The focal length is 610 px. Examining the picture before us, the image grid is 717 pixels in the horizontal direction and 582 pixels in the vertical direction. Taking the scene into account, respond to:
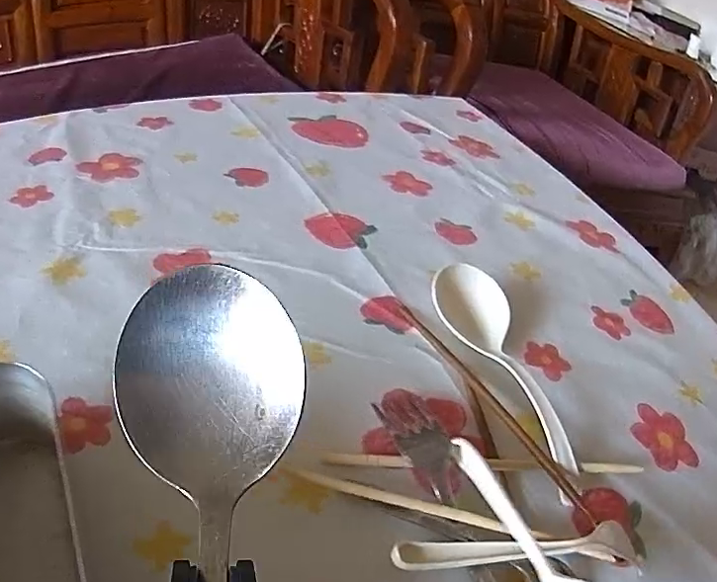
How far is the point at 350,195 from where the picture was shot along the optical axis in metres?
0.508

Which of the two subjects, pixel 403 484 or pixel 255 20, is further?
pixel 255 20

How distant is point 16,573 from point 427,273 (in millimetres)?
330

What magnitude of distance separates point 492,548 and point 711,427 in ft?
0.770

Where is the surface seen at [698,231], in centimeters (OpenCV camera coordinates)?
(101.2, -22.6, 160.0)

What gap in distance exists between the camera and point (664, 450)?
0.357 metres

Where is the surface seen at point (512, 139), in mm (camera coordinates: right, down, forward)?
(191, -187, 711)

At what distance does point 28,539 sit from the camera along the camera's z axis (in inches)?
8.59

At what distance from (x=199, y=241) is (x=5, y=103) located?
0.683 m

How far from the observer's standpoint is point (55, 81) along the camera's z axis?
3.046 ft

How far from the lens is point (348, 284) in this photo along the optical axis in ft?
1.340

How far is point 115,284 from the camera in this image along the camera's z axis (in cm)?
36.5

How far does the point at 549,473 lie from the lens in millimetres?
306

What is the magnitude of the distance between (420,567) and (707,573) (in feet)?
0.617

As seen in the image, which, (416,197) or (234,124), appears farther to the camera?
(234,124)

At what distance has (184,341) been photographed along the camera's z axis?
0.151 metres

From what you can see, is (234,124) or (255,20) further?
(255,20)
